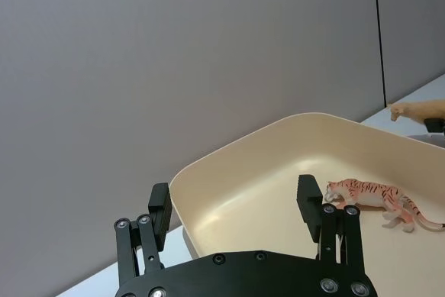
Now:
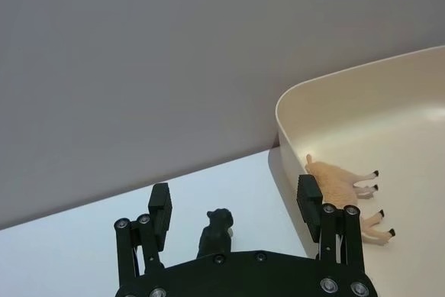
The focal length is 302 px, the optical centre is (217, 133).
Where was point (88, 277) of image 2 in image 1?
out of view
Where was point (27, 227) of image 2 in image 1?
out of view
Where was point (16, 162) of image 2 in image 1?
out of view
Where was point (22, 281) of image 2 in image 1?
out of view
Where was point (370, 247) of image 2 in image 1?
hidden
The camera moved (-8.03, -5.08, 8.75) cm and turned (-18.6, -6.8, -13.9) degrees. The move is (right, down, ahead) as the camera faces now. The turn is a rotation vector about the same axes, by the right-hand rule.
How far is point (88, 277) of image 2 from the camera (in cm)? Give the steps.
Match in image 1: out of view, so can't triangulate
Depth ≈ 30.0 cm
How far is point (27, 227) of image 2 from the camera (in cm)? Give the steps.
Match in image 1: out of view, so can't triangulate
Depth ≈ 34.8 cm
